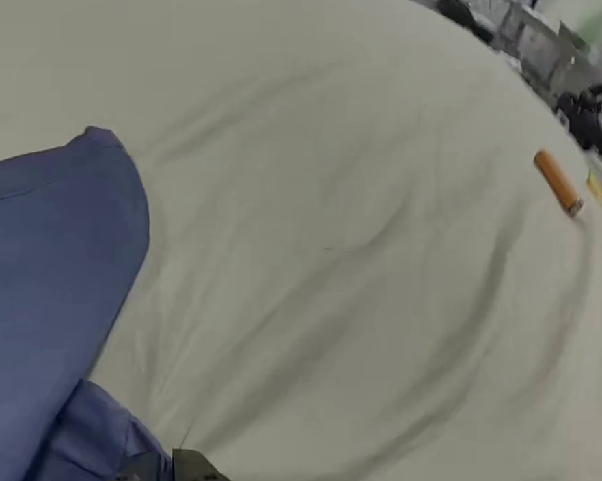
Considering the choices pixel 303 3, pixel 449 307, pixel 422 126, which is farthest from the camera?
pixel 303 3

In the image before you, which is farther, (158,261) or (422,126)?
(422,126)

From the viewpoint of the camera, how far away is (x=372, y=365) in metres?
0.153

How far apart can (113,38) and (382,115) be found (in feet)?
0.718

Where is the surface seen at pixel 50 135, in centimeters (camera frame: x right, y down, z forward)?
(-12.8, -6.1, 17.2)

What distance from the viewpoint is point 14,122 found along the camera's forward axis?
0.170 meters

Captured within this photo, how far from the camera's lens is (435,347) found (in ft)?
0.562

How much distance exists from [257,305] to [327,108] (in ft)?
0.572

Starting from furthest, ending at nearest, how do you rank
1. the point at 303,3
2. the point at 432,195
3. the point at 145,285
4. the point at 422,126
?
the point at 303,3
the point at 422,126
the point at 432,195
the point at 145,285

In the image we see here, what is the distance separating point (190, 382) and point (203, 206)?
8.3 centimetres

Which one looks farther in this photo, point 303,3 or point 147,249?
point 303,3

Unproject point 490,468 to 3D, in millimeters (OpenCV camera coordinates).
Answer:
(92, 93, 144)

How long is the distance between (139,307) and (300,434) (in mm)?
74

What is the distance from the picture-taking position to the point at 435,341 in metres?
0.174

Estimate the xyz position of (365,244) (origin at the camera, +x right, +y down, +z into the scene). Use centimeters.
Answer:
(3.2, 0.1, 19.5)

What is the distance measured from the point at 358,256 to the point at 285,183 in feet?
0.173

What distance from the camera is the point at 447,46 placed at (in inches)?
23.22

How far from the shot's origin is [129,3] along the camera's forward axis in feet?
1.065

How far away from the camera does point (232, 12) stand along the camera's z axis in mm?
362

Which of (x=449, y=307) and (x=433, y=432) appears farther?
(x=449, y=307)

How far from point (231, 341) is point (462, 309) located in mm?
123

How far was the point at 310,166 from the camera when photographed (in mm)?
219

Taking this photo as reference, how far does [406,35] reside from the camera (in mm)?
522
